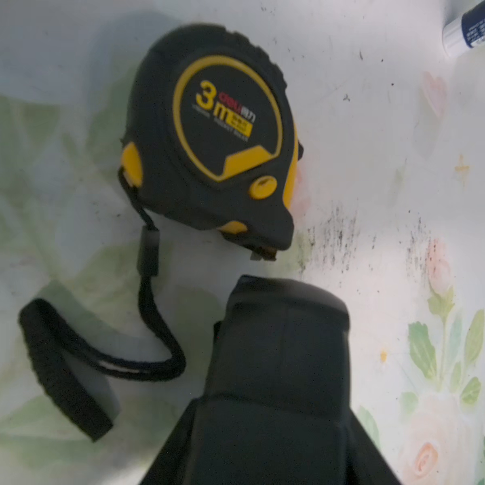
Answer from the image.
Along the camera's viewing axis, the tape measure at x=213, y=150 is 8.7cm out.
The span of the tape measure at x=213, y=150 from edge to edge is 6.1cm.
